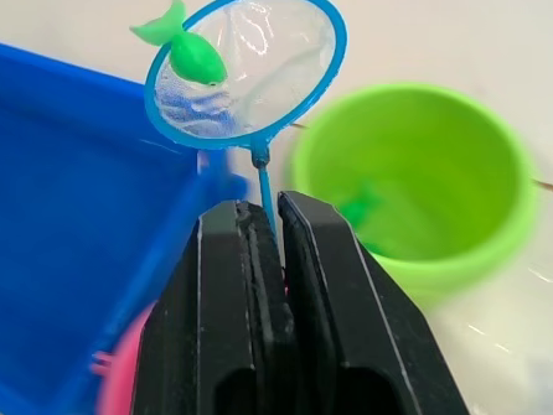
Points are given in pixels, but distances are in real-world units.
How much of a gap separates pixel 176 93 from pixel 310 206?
10.3cm

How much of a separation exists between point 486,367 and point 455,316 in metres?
0.03

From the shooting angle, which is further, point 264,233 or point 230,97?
point 230,97

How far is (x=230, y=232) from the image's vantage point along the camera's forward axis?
0.07 meters

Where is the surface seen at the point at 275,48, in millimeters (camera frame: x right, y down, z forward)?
(0, -57, 173)

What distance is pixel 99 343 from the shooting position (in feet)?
0.72

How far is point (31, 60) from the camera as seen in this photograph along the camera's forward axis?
1.088 feet

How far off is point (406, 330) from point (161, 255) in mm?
194

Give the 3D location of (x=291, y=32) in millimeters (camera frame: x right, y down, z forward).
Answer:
(5, -62, 171)

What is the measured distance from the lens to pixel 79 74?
0.31 metres

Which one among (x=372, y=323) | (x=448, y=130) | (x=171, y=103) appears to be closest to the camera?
(x=372, y=323)

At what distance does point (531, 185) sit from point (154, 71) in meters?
0.17

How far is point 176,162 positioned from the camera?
0.33 meters

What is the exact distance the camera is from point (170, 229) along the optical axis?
0.806ft

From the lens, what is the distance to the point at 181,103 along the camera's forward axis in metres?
0.17

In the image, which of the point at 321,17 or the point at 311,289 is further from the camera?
the point at 321,17

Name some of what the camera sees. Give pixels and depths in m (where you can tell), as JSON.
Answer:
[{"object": "small green fish", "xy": [187, 52], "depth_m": 0.167}, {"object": "net", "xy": [247, 67]}]

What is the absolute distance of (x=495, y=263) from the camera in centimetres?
21.5
